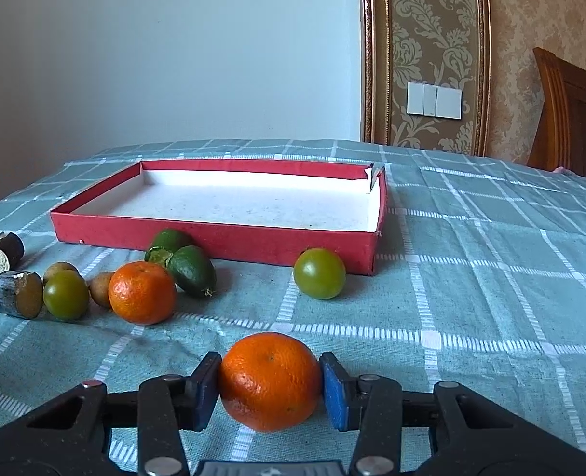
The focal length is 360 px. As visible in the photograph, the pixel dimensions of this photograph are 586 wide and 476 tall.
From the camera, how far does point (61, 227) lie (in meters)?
0.31

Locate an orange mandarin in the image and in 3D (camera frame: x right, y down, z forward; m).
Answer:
[270,380], at (-0.007, 0.048, 0.116)

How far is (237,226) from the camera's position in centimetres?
26.8

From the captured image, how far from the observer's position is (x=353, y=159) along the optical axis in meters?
0.59

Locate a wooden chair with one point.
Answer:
(573,112)

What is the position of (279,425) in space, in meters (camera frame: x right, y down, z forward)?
(-0.004, 0.066, 0.116)

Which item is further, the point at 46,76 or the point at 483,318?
the point at 46,76

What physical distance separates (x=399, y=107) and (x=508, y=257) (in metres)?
0.73

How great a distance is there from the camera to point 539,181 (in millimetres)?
585

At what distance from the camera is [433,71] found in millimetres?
882

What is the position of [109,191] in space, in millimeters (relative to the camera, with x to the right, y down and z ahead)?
(-226, -62, 407)

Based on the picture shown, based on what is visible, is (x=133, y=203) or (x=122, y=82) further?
(x=122, y=82)

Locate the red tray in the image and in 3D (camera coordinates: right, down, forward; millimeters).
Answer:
(216, 237), at (-59, -1, 278)

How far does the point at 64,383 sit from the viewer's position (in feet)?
0.53

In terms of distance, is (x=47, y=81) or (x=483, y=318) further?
(x=47, y=81)

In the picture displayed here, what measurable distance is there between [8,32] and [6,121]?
31.0 cm

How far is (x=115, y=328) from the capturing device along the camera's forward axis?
20.9 centimetres

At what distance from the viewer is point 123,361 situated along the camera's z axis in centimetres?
18.1

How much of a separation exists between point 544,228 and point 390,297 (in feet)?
0.91

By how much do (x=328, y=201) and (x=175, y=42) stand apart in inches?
30.05

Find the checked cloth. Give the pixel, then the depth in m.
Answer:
(490,301), 0.238 m
